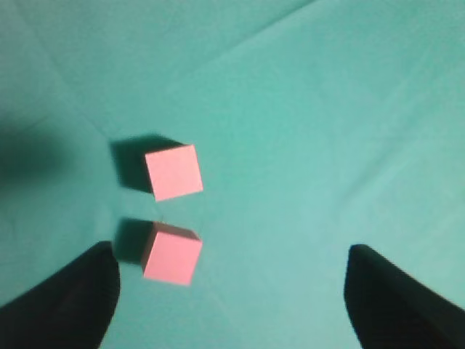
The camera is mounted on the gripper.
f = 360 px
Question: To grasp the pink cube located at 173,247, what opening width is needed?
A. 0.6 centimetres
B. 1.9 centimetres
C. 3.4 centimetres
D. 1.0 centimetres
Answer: C.

